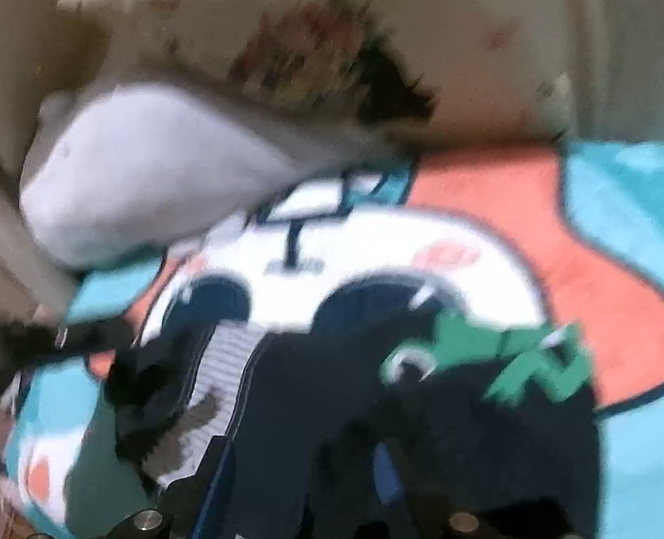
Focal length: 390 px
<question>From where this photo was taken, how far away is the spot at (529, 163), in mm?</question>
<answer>Depth: 290 mm.</answer>
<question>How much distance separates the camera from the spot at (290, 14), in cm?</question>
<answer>It's 21.9 cm away.</answer>
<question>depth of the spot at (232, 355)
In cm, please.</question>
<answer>24.6 cm.</answer>
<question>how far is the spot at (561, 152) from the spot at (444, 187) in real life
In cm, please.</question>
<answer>approx 11.7 cm</answer>
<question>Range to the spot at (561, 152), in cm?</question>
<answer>Estimated at 28.7 cm.</answer>
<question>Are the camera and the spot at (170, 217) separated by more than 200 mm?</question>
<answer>yes</answer>
